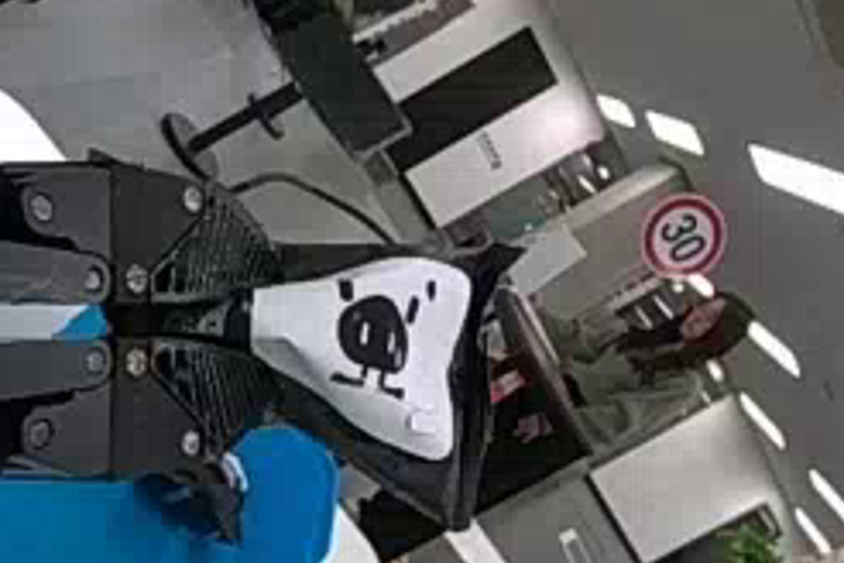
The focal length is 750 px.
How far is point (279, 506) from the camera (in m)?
0.60
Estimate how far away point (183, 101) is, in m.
3.23
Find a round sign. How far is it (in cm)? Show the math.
Pixel: (684, 238)
Edges: (643, 235), (725, 235)
Apparent size = 725 − 643 = 82 px
True size ≈ 43.0 cm
Distance from the camera = focal length × true size ÷ apparent size = 750 × 43.0 ÷ 82 = 393.3 cm
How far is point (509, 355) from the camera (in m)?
1.86
